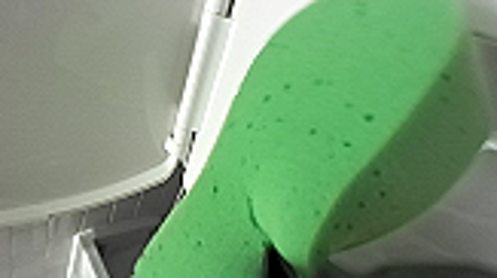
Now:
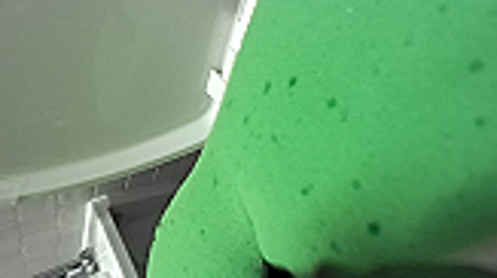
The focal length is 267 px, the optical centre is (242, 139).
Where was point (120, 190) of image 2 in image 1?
[105, 224]
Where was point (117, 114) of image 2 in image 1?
[109, 167]
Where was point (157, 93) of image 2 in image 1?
[133, 154]
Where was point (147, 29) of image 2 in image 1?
[127, 122]
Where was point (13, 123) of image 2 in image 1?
[51, 175]
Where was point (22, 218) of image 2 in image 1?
[16, 252]
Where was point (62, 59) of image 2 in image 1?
[81, 141]
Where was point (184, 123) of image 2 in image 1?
[150, 170]
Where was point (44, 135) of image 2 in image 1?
[67, 181]
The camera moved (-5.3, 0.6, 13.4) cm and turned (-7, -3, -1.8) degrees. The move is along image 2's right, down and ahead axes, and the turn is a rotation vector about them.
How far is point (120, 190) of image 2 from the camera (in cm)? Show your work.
Match in image 1: (105, 224)
Lens distortion: small
Without the rotation = (105, 224) rotated by (7, 3, 1.8) degrees = (124, 184)
Parallax in y = 184 − 190 = -6 px, too small to triangulate
Depth by eye ≈ 71.5 cm
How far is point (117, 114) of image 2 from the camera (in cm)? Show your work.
Match in image 1: (109, 167)
Lens distortion: small
Without the rotation = (109, 167) rotated by (7, 3, 1.8) degrees = (126, 130)
Parallax in y = 130 − 114 = 16 px
Pixels from centre = 130 − 139 = -9 px
Depth = (focal length × move down − pixels from centre × move ahead) ÷ parallax = (267 × 0.6 − (-9) × 13.4) ÷ 16 = (160.2 − (-120.6)) ÷ 16 = 280.8 ÷ 16 = 17.6 cm
